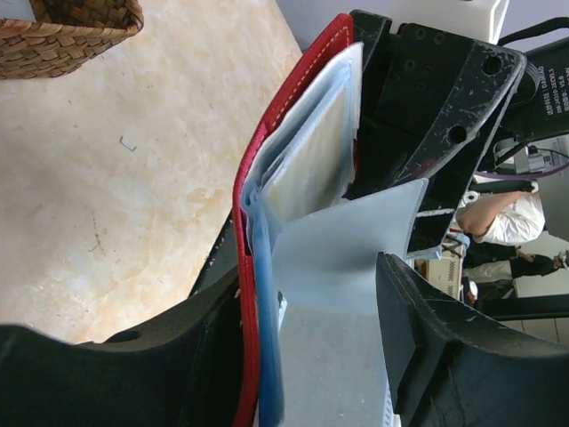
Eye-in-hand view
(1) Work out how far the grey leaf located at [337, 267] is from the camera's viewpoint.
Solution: 14.2 centimeters.
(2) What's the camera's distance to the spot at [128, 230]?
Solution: Somewhere near 31.1 centimeters.
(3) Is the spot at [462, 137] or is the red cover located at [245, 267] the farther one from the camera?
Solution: The spot at [462, 137].
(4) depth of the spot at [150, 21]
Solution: Maybe 37.1 centimeters.
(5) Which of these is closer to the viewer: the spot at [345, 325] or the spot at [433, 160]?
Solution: The spot at [433, 160].
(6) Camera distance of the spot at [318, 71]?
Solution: Roughly 12.3 centimeters from the viewpoint.
